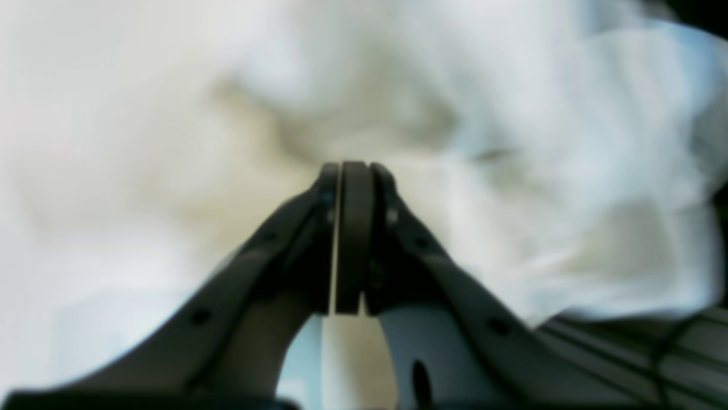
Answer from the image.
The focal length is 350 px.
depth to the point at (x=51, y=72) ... 4.4 inches.
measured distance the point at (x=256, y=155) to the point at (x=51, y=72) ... 2.7 inches.
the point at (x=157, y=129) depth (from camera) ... 4.8 inches.
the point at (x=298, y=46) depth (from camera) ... 5.5 inches.
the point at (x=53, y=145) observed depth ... 4.4 inches.
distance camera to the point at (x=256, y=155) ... 5.3 inches.
